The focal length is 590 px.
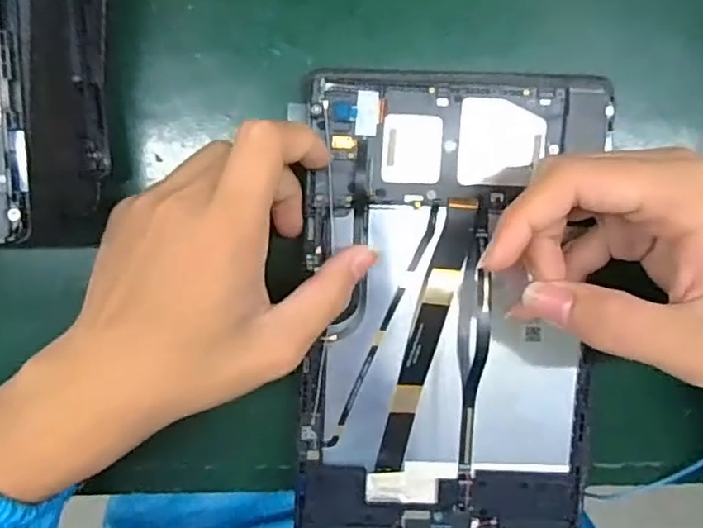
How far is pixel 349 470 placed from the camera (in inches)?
12.36

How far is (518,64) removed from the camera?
1.007 ft

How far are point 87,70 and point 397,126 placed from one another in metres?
0.150

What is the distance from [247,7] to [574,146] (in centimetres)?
17.8

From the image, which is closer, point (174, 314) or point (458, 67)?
point (174, 314)

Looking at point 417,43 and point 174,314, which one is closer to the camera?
point 174,314

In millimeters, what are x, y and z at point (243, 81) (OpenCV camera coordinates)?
(-56, -94, 306)

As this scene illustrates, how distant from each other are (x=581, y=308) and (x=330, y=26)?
184 millimetres

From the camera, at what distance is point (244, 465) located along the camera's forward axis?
0.324 metres

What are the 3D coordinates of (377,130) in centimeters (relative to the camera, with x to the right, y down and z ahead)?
(1.3, -6.6, 29.6)

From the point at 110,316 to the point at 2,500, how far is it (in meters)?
0.089

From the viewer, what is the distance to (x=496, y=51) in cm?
30.7

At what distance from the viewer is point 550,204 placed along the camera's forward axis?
0.783 ft

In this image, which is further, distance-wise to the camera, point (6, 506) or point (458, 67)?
point (458, 67)

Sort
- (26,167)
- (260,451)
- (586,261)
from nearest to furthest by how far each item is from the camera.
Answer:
(26,167)
(586,261)
(260,451)

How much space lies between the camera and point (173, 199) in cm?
24.7

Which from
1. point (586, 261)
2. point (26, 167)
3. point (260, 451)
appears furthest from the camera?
point (260, 451)

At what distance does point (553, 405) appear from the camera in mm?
320

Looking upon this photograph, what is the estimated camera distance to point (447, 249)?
0.990ft

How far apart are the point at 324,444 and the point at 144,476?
9.9cm

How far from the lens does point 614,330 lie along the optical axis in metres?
0.227

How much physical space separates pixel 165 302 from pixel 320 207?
0.095m

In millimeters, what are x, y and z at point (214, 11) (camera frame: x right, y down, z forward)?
(-69, -127, 299)
